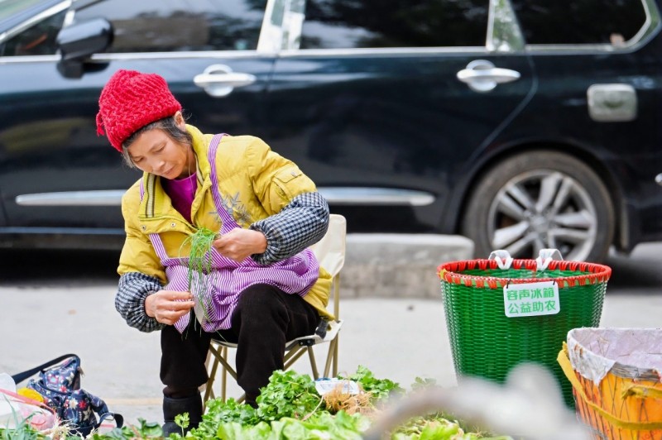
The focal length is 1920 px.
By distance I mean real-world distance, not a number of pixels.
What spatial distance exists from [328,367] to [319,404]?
5.04 feet

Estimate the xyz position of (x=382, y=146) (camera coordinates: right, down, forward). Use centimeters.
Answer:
(27, -38, 1006)

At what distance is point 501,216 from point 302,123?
1.25 m

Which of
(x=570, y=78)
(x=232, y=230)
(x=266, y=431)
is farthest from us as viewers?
(x=570, y=78)

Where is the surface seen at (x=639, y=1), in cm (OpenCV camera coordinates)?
(163, -116, 1018)

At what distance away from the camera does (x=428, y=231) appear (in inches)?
409

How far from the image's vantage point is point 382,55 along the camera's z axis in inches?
402

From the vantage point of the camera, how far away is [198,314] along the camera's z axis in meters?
5.59

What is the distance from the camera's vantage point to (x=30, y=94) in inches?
401

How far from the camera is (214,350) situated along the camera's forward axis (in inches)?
230

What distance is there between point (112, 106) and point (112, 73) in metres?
4.76

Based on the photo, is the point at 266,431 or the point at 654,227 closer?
the point at 266,431

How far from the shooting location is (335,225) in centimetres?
669

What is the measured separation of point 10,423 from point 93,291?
5.91 m

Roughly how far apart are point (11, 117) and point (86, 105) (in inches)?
16.5

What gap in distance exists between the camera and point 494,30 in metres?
10.1

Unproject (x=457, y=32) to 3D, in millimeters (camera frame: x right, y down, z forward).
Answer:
(671, -996, 10227)

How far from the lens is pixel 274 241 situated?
17.6 feet

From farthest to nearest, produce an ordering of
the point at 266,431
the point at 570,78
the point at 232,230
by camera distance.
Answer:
the point at 570,78 → the point at 232,230 → the point at 266,431

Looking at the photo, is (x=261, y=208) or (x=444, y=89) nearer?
(x=261, y=208)

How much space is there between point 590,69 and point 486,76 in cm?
55

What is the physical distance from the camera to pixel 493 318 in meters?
5.70

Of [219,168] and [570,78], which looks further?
[570,78]
